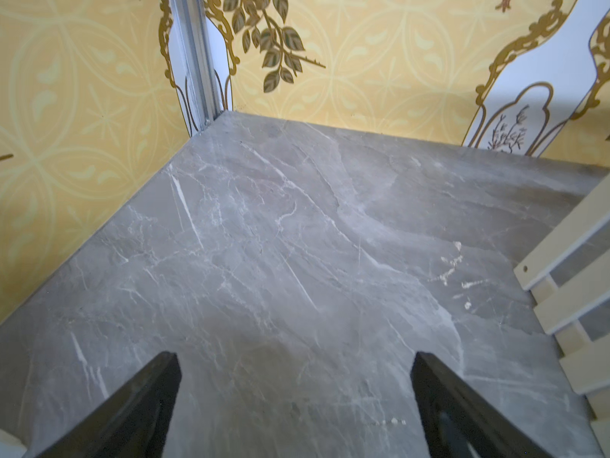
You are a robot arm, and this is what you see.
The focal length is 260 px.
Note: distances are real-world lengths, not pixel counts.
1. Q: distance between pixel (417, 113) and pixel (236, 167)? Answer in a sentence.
The 3D distance between pixel (417, 113) and pixel (236, 167) comes to 320 mm.
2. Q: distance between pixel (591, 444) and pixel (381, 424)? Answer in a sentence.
The 3D distance between pixel (591, 444) and pixel (381, 424) comes to 130 mm.
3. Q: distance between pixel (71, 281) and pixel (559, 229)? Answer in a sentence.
The 3D distance between pixel (71, 281) and pixel (559, 229) comes to 418 mm.
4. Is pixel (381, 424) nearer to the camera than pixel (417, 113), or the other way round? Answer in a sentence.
Comparing pixel (417, 113) and pixel (381, 424), the smaller distance from the camera belongs to pixel (381, 424).
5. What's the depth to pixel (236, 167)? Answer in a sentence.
From the lens, pixel (236, 167) is about 350 mm away.
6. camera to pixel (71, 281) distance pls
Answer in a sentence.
Seen from the camera, pixel (71, 281) lies at a depth of 217 mm.
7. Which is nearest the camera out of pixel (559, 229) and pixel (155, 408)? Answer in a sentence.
Between pixel (559, 229) and pixel (155, 408), the one that comes first in depth is pixel (155, 408).
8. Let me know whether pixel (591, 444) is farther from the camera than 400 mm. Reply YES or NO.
NO
